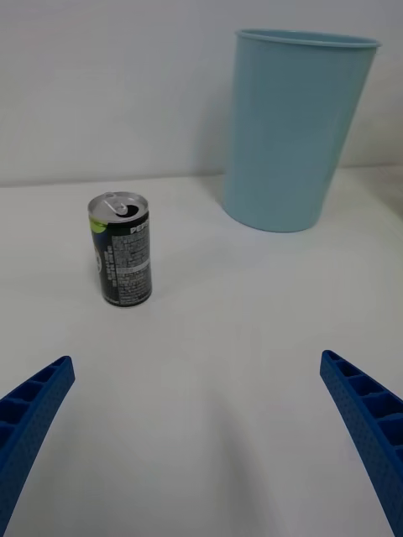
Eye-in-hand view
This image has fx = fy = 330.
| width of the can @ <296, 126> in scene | 146 mm. |
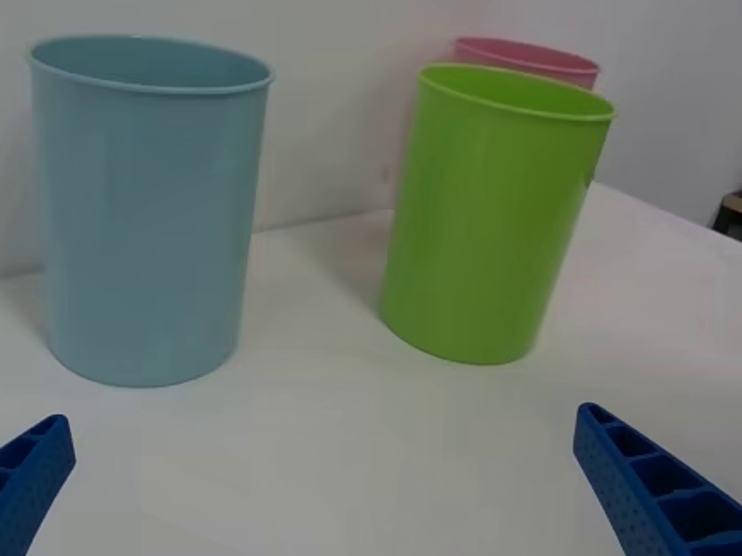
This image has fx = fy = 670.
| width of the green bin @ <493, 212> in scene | 146 mm. |
